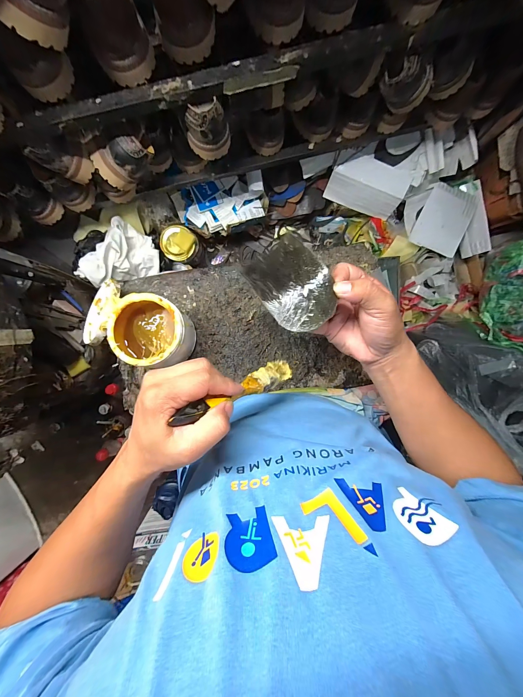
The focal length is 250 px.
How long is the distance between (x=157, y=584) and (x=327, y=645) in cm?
12.6

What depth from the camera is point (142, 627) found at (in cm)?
16.2

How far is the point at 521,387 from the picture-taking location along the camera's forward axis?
2.155 feet

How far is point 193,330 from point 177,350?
64mm

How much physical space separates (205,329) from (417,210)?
0.797 metres

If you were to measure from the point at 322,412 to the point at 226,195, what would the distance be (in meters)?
0.713

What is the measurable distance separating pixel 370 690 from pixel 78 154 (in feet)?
2.494

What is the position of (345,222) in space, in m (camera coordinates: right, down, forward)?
(0.282, -0.423, 0.849)

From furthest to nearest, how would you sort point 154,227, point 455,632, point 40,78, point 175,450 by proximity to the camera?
point 154,227, point 40,78, point 175,450, point 455,632

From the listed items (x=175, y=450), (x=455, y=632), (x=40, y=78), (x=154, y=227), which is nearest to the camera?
(x=455, y=632)

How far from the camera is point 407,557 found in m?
0.168

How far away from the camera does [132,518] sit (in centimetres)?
27.1

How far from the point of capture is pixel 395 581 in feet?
0.509

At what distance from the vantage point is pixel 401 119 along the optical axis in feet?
1.991

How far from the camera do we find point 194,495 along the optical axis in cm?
26.9

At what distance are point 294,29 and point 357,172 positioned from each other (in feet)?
1.273

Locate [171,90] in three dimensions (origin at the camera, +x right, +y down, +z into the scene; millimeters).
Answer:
(-146, -420, 410)

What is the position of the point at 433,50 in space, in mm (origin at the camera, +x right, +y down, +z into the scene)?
(305, -528, 447)

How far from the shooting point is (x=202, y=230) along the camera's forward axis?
0.780m

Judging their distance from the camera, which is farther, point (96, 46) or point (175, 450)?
point (96, 46)

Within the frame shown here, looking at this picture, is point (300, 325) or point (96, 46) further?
point (96, 46)

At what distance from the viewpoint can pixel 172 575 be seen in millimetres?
185

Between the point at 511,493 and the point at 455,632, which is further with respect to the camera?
the point at 511,493
